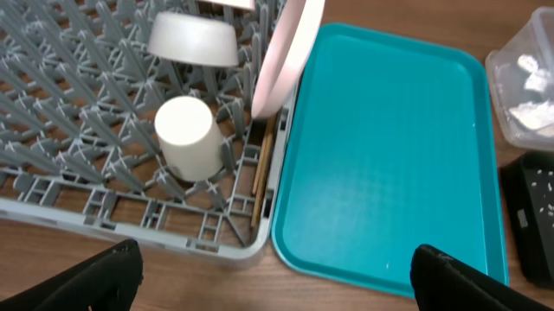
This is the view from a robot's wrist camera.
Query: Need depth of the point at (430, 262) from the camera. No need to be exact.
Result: Maybe 3 in.
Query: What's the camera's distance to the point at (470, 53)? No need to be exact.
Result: 20 in or so.
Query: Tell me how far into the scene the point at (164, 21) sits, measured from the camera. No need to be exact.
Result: I'd estimate 13 in.
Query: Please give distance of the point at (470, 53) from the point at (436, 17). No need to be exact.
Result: approx 4 in
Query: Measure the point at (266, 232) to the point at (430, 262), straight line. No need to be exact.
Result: Roughly 7 in in a straight line.
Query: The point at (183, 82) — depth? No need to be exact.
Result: Looks like 17 in.
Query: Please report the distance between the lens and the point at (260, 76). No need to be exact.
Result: It's roughly 15 in from the lens.
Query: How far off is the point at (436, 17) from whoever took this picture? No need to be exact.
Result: The depth is 21 in.
